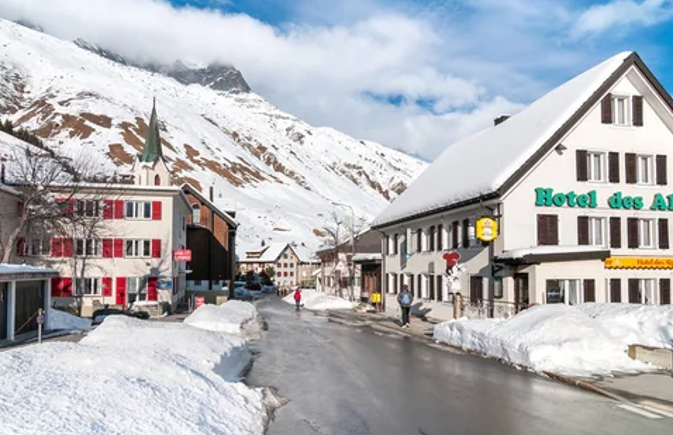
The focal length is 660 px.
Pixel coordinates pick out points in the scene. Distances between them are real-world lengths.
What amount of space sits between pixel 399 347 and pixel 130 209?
33705mm

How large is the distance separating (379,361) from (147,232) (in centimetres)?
3619

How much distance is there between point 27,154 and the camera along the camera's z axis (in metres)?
48.7

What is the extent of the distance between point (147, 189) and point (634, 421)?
4612cm

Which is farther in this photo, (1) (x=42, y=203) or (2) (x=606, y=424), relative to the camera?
(1) (x=42, y=203)

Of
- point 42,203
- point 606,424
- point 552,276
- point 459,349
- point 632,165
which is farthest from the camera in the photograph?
point 42,203

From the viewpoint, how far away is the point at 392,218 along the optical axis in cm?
4719

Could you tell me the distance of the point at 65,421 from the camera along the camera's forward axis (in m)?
7.49

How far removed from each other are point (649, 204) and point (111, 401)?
108 ft

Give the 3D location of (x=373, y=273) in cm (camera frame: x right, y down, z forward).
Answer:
(321, 483, 5662)

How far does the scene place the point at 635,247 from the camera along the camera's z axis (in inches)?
1337

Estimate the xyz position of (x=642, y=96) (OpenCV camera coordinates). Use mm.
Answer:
(16420, -6490, 35000)

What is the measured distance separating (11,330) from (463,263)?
21828mm

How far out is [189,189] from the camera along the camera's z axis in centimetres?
7958

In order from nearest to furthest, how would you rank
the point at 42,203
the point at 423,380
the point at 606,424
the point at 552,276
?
the point at 606,424, the point at 423,380, the point at 552,276, the point at 42,203

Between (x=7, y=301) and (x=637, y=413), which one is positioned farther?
(x=7, y=301)

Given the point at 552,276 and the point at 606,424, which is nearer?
the point at 606,424

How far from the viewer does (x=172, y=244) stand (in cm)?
5324

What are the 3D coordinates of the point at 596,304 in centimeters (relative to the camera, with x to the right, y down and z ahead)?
(904, 304, 2290)

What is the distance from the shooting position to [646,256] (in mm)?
33043

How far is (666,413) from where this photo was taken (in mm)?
12340

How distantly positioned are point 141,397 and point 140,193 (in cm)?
4562

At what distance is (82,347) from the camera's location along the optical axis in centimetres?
1193
